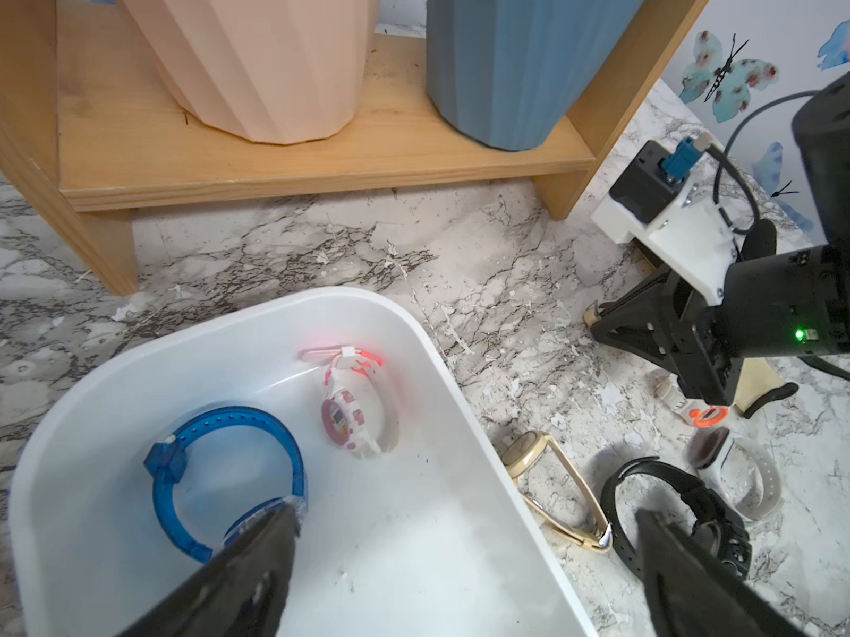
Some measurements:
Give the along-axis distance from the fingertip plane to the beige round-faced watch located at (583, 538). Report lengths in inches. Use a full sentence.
The forward offset of the beige round-faced watch located at (583, 538) from the gripper's fingertips along the tool axis is 3.2 inches.
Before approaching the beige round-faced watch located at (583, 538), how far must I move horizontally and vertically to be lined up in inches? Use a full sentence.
Along its own axes, the gripper should go toward the beige round-faced watch located at (583, 538) by 3.0 inches to the right and 5.0 inches down.
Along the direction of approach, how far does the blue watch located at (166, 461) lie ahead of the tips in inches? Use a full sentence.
Counting only the direction the gripper points, the blue watch located at (166, 461) is ahead of the jaw tips by 2.5 inches.
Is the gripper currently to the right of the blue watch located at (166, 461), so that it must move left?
yes
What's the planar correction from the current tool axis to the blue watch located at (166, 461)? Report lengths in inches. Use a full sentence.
The sideways and vertical offset from the gripper's axis to the blue watch located at (166, 461) is 5.7 inches to the left and 1.8 inches down.
